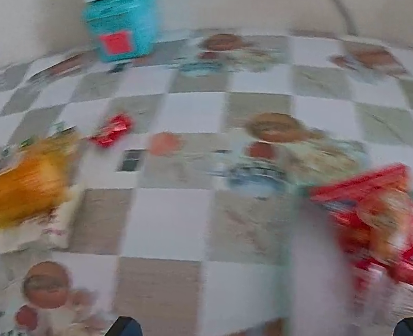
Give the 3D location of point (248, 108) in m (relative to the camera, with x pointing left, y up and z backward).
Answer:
(-0.040, 0.060, -0.314)

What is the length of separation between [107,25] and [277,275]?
13.78 inches

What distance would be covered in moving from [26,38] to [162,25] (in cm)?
24.9

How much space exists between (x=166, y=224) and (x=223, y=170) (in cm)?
6.5

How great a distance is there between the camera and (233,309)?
196mm

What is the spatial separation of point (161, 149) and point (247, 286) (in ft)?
0.486

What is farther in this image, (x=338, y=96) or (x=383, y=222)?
(x=338, y=96)

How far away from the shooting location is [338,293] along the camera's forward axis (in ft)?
0.619

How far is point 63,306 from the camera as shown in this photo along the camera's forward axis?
0.212m

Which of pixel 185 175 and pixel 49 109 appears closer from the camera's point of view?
pixel 185 175

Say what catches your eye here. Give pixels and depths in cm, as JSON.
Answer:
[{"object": "snack packets", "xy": [386, 228], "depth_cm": 17.1}]

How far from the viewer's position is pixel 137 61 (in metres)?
0.403

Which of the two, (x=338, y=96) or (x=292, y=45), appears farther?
(x=292, y=45)

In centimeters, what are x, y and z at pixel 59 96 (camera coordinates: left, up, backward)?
(19.6, 10.1, -38.4)

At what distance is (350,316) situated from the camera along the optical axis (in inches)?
6.99

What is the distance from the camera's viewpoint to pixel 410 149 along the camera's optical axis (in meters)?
0.261

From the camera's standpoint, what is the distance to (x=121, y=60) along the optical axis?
41.3 centimetres

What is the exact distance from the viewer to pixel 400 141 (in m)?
0.269
